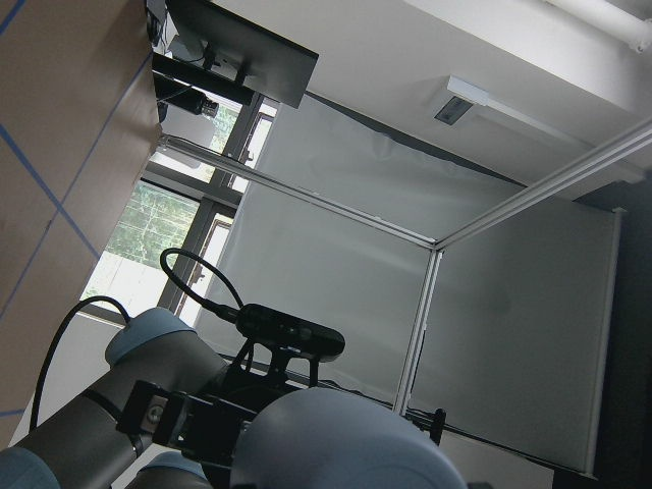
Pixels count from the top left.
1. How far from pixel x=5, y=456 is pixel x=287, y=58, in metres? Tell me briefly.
It comes to 0.832 m.
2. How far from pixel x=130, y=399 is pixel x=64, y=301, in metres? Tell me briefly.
It comes to 1.004 m.
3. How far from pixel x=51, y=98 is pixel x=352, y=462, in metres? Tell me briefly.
It comes to 0.742 m.
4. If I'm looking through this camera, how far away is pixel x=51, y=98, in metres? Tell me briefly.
About 0.708 m from the camera.
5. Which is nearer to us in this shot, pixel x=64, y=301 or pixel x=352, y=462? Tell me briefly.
Closer: pixel x=352, y=462
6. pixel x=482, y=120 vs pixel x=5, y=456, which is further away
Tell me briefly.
The more distant is pixel x=482, y=120.
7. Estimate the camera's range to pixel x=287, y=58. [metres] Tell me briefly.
Approximately 0.978 m.
